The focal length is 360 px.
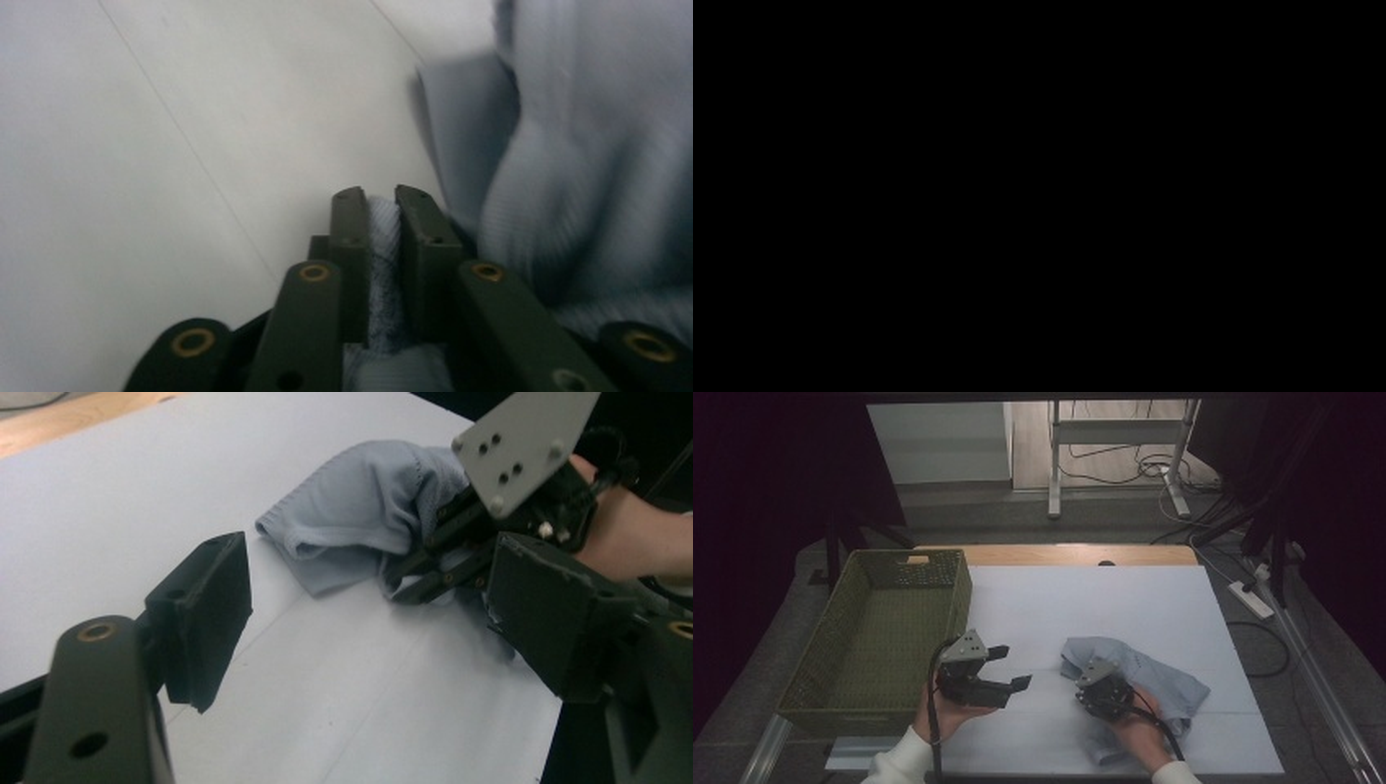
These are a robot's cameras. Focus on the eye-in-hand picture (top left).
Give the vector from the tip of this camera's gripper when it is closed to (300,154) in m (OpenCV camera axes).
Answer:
(-0.025, -0.021, 0.010)

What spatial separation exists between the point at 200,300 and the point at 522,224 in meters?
0.09

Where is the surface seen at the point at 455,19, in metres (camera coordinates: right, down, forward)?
(0.046, -0.075, 0.150)

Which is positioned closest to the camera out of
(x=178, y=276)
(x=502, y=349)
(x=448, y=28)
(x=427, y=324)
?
(x=502, y=349)

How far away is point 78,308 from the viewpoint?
10.0 cm

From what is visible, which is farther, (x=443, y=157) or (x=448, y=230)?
(x=443, y=157)

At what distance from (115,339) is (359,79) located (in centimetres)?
11.5

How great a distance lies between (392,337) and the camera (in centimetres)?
8.2

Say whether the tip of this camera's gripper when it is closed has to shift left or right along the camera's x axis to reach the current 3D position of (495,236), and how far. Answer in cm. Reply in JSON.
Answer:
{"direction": "right", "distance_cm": 2.8}

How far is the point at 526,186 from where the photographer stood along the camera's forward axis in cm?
8.7

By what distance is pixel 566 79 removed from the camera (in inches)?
3.43

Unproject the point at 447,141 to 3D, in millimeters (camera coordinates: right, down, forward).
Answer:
(33, -18, 117)

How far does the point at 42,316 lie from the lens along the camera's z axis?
98mm

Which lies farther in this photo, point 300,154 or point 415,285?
point 300,154

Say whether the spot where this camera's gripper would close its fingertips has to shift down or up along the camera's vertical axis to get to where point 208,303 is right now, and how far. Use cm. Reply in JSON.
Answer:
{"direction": "down", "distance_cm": 2.5}

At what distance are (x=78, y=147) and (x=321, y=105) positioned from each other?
0.265 feet

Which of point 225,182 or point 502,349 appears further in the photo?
point 225,182

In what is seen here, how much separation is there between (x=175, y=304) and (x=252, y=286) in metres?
0.02

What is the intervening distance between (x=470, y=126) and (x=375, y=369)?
8.0 cm

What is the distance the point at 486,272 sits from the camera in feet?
0.23

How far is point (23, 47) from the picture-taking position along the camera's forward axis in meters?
0.12

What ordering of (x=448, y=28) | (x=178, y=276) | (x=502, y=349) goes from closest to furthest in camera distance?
(x=502, y=349)
(x=178, y=276)
(x=448, y=28)

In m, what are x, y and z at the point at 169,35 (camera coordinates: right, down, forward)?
(-0.065, -0.059, 0.130)

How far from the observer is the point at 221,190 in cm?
11.5

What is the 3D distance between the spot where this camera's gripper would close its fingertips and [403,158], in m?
0.03

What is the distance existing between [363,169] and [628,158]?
0.240 ft

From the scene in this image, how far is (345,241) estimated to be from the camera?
74 millimetres
